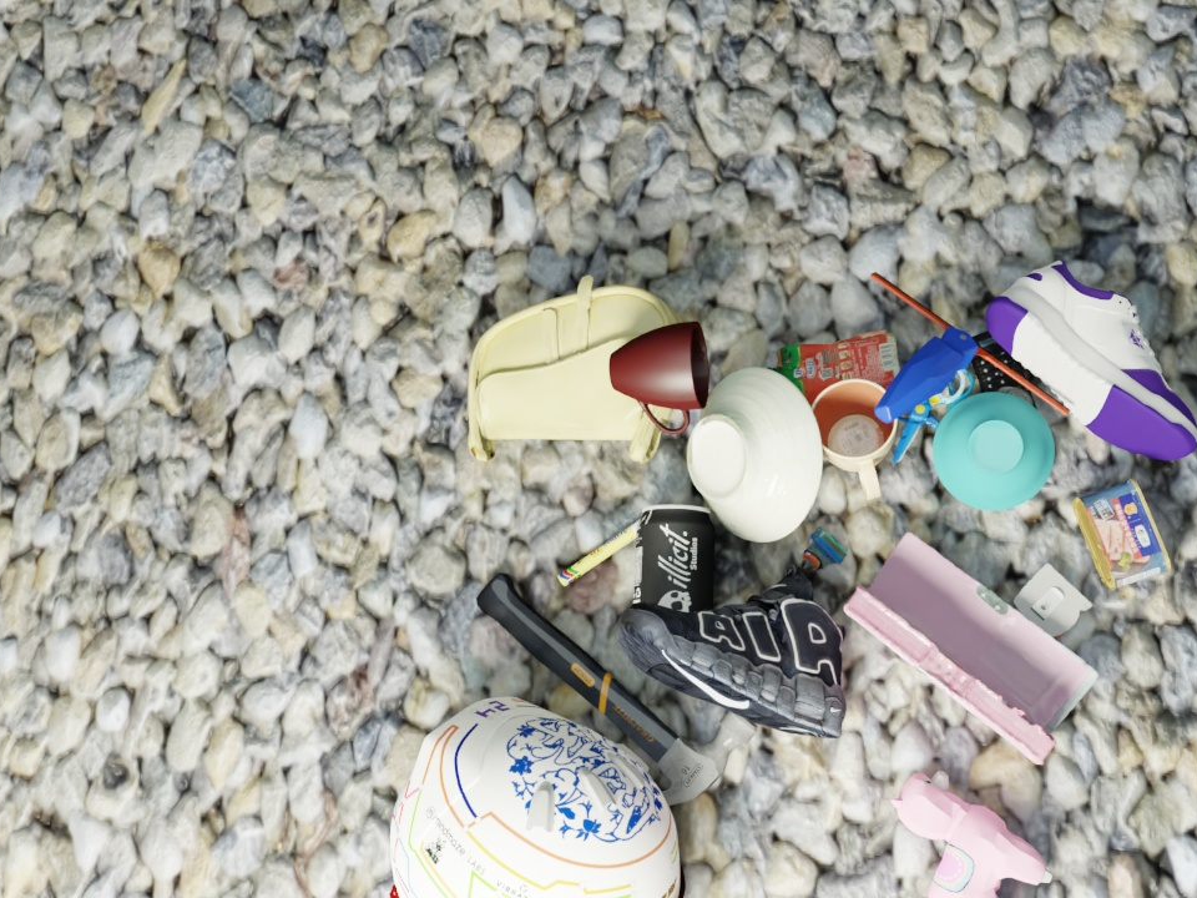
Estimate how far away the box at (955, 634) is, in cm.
110.0
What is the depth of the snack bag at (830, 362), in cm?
120.0
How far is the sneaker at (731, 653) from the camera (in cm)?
109.1
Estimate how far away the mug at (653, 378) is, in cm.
113.8
